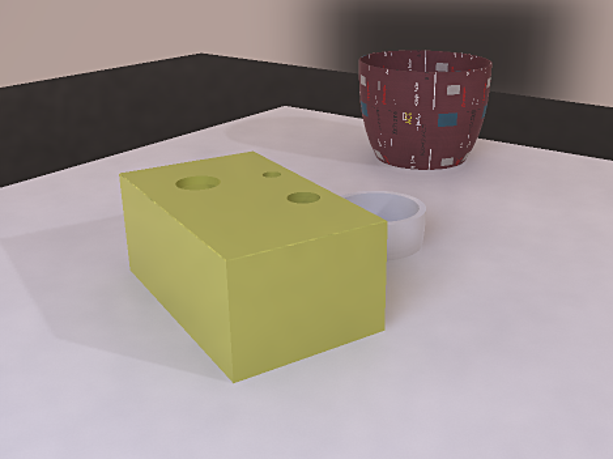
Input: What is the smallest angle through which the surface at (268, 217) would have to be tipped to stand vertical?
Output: about 90 deg
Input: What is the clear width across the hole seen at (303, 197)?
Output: about 1.8 centimetres
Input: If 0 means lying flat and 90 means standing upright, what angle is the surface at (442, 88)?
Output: about 89 deg
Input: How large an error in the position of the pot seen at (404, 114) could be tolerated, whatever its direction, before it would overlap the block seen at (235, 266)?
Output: about 18.3 centimetres
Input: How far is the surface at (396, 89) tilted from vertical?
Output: about 2 deg
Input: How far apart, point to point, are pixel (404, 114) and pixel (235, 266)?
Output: about 33.3 centimetres
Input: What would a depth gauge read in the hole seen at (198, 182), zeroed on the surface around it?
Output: about 0.5 centimetres
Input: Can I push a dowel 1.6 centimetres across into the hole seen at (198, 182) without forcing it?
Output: yes
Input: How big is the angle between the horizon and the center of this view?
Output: about 22 deg
